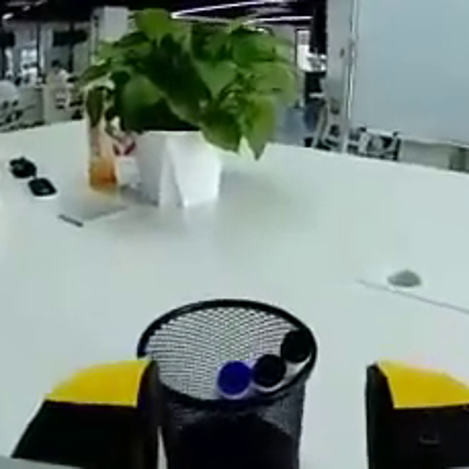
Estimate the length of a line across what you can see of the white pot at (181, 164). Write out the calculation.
Physical size ≈ 14.3 cm
Edges: (138, 168), (220, 168)
Apparent size = 220 − 138 = 82 px
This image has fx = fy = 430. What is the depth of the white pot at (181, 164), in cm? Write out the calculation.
Distance from the camera = focal length × physical size ÷ apparent size = 430 × 14.3 ÷ 82 = 75.0 cm
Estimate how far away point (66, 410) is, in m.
0.067
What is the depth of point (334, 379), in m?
0.308
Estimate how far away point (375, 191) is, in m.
0.792
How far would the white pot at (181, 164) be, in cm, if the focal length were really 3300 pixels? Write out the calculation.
Distance from the camera = focal length × physical size ÷ apparent size = 3300 × 14.3 ÷ 82 = 575.5 cm
